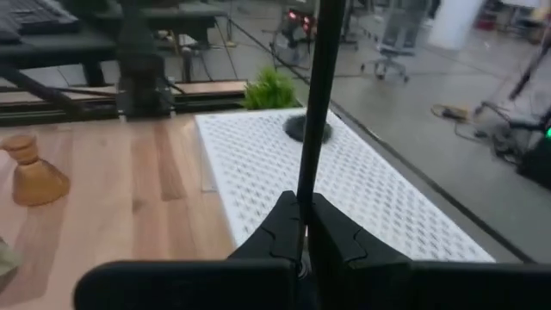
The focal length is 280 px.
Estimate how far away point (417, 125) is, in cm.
266.0
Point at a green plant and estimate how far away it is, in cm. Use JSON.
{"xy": [269, 93], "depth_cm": 51.9}
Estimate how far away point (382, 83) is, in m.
3.48
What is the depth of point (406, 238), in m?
0.26
